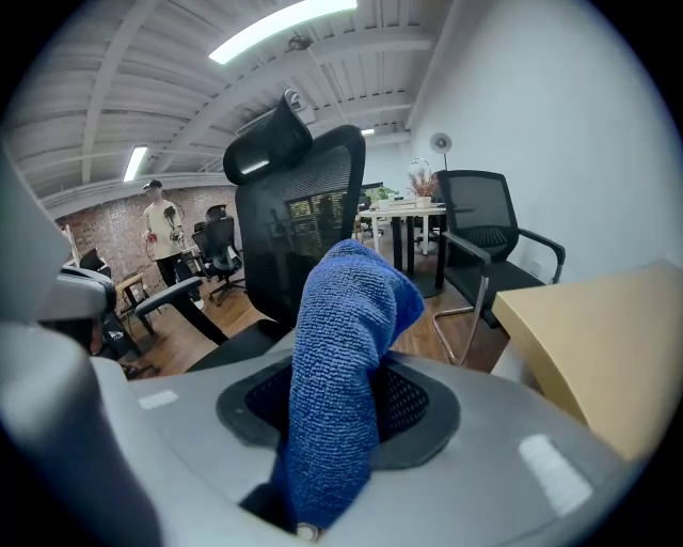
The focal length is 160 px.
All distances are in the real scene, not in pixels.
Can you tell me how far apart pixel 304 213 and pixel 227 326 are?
158.9cm

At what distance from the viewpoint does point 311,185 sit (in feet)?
1.120

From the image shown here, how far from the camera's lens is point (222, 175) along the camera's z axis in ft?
12.351

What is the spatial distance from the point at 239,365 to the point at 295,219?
0.367m

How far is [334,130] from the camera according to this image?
0.282 meters

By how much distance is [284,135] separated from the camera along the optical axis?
290 mm

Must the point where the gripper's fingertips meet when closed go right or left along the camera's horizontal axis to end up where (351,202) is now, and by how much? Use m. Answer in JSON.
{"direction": "right", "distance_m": 0.034}

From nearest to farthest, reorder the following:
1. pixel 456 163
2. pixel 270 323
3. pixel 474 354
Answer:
pixel 270 323
pixel 474 354
pixel 456 163

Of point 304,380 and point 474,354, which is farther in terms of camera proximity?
point 474,354

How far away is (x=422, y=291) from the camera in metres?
1.378

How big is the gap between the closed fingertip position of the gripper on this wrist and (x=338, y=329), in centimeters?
4.3

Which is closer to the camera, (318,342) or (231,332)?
(318,342)

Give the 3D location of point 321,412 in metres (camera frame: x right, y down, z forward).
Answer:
(-0.007, 0.060, 0.054)

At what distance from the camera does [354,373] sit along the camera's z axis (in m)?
0.063

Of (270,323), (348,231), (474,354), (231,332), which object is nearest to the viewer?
(348,231)

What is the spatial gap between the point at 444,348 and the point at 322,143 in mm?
1132

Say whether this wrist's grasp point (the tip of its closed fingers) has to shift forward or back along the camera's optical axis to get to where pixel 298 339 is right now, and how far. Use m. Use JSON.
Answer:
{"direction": "back", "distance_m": 0.029}

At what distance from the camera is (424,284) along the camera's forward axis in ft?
4.810

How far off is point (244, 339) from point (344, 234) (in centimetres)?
54.1

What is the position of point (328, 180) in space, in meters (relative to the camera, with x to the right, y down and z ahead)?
(-0.021, -0.191, 0.317)

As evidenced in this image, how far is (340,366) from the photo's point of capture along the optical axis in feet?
0.206

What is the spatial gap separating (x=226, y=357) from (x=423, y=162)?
170.9 centimetres

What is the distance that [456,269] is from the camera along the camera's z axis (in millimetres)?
763

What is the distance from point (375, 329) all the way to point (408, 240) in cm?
170.9

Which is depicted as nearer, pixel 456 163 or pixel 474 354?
pixel 474 354

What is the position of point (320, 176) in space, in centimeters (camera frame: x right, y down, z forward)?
(-3.8, -20.3, 32.4)

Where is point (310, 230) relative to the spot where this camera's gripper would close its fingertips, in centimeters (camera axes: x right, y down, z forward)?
(-5.8, -14.5, 26.2)
